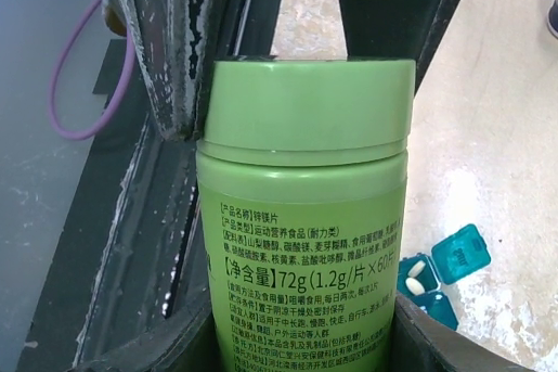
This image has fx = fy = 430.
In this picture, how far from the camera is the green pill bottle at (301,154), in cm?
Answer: 7.8 centimetres
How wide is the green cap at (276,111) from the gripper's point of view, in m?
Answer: 0.018 metres
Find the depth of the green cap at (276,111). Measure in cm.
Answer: 7.5 centimetres
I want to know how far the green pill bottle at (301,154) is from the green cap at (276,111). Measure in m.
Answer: 0.009 metres
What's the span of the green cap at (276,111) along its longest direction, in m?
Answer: 0.040 metres
